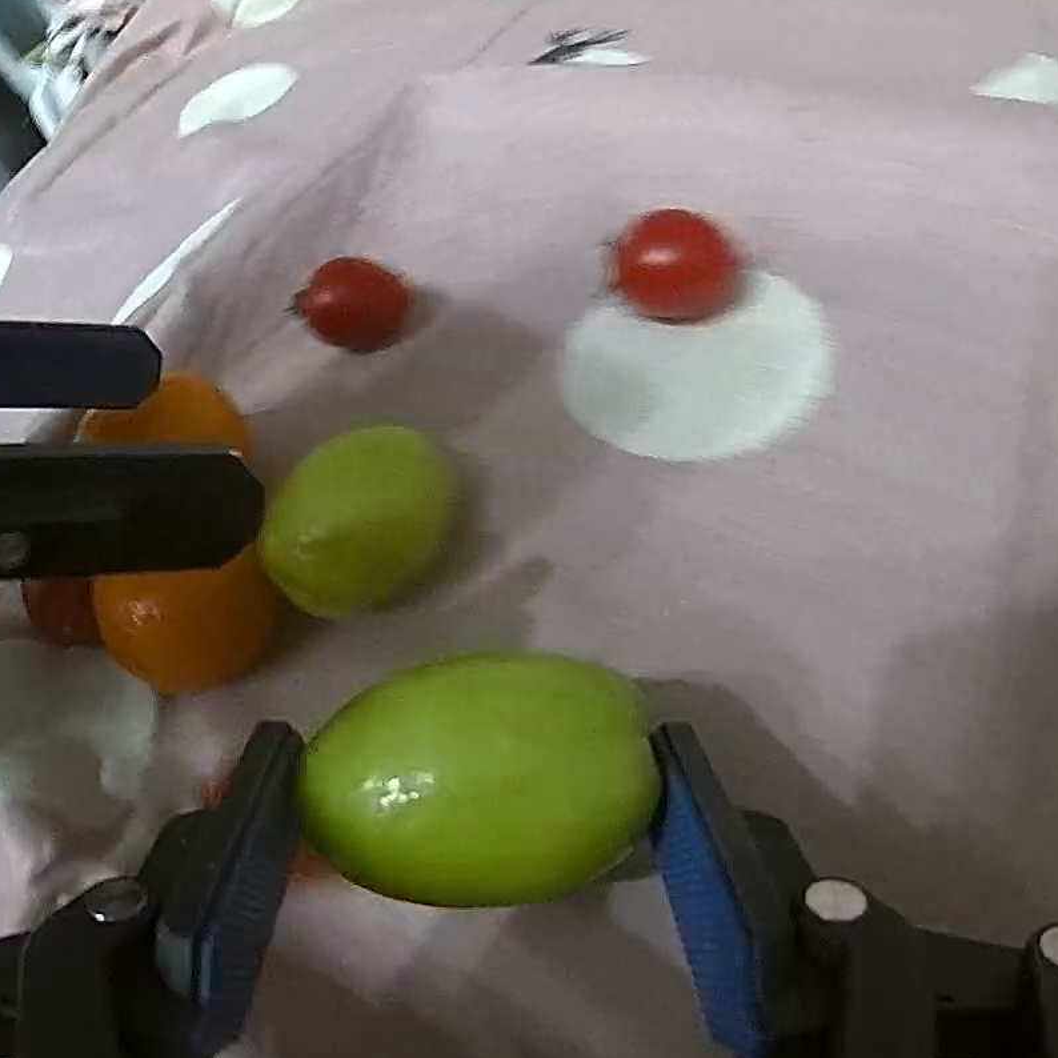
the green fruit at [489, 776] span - 0.047 metres.
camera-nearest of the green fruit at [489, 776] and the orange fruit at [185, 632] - The green fruit.
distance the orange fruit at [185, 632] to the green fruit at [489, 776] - 0.089 metres.
